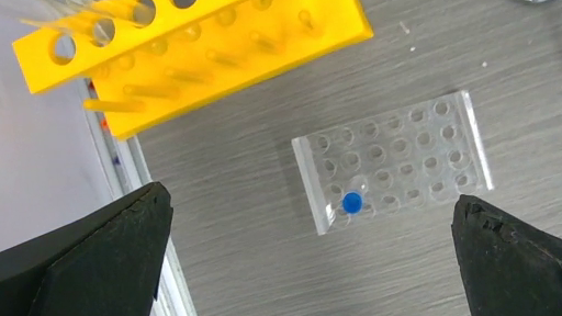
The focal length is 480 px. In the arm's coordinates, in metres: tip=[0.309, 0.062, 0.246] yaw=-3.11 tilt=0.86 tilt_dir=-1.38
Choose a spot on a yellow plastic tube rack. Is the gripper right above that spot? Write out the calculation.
Yellow plastic tube rack: pixel (222, 40)
Spot straight below the gripper: (366, 158)
Error right in the image ≈ -0.115 m
Error up in the image ≈ 0.095 m
Image right, in the arm's axes = (cos(yaw), sin(yaw)) = (cos(-3.11), sin(-3.11)) = (-1.000, -0.032)
Image up, in the arm's axes = (-sin(yaw), cos(yaw)) = (0.032, -1.000)
Move = error right * image right + error up * image up = -0.115 * (-1.000, -0.032) + 0.095 * (0.032, -1.000) = (0.118, -0.091) m
New position = tip + move = (0.309, 0.062) + (0.118, -0.091) = (0.427, -0.029) m
Distance to move = sqrt(0.118^2 + (-0.091)^2) = 0.149 m
Lined up (within 0.02 m)? 0.149 >= 0.02, so no
